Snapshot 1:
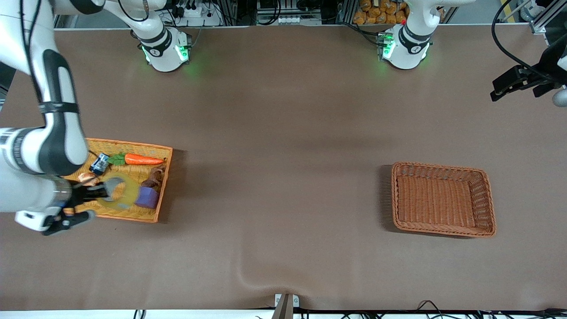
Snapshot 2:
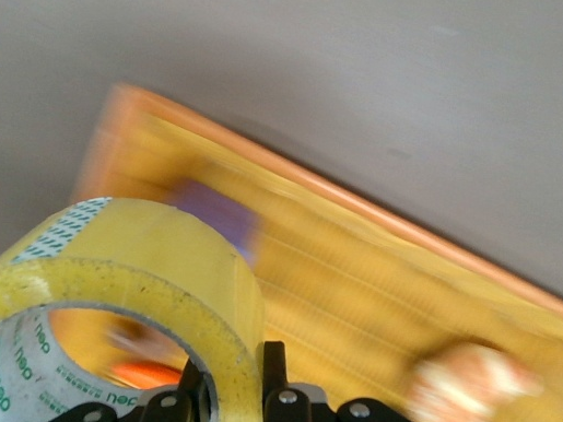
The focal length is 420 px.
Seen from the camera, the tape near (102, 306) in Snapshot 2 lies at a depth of 5 inches.
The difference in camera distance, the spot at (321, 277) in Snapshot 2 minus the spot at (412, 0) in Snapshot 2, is 2 inches.
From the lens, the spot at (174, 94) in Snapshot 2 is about 12 inches away.
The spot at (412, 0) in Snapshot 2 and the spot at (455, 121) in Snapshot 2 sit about 3 inches from each other.
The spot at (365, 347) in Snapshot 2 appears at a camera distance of 14 inches.
